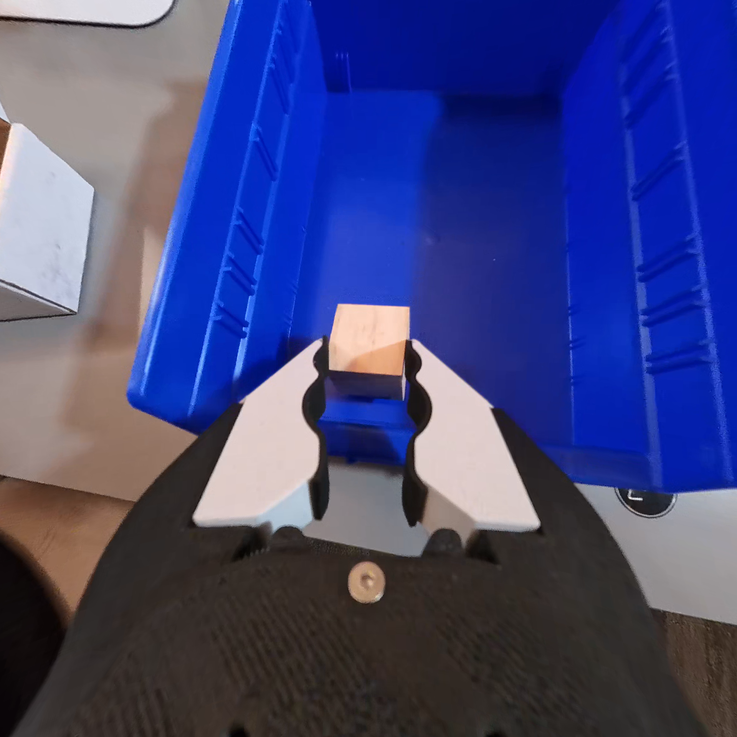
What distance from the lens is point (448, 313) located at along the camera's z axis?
0.207m

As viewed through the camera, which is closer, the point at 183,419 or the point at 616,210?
the point at 183,419

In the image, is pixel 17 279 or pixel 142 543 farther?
pixel 17 279

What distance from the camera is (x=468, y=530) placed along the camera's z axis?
0.064 meters

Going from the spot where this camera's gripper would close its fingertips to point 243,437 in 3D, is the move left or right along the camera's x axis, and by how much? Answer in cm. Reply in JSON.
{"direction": "left", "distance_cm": 3.3}

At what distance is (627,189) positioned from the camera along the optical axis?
0.168 metres

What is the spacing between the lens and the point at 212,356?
133 millimetres

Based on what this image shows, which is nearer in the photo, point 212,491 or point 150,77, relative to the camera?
point 212,491

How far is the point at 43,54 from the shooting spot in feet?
0.896

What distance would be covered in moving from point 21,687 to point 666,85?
52.6 centimetres

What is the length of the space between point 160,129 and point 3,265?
0.161 metres

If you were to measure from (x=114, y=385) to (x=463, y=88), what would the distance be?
1.104ft

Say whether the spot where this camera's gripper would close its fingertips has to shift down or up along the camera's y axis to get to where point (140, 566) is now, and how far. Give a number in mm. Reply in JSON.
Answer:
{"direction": "down", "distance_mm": 50}

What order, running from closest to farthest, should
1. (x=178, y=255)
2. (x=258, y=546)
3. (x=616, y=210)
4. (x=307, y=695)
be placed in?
(x=307, y=695)
(x=258, y=546)
(x=178, y=255)
(x=616, y=210)

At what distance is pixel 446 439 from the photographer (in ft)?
0.266

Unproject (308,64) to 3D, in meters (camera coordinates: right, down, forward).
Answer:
(-0.040, -0.203, 0.207)

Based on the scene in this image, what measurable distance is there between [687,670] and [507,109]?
125.7cm

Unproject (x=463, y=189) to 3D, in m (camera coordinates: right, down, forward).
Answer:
(0.069, -0.131, 0.227)

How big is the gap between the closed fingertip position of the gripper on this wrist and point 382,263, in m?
0.088

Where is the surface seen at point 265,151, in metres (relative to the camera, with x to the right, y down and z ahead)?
(-0.054, -0.112, 0.160)

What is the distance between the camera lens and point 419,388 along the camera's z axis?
103mm

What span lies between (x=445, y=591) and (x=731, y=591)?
0.775ft

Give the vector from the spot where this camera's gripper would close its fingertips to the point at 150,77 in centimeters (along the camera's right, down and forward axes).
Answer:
(-18.5, -23.3, 11.0)

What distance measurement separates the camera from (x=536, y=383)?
196 millimetres

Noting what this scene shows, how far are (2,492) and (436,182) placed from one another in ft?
1.472

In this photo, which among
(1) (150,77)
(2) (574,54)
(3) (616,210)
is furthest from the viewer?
(1) (150,77)

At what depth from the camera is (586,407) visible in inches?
7.10
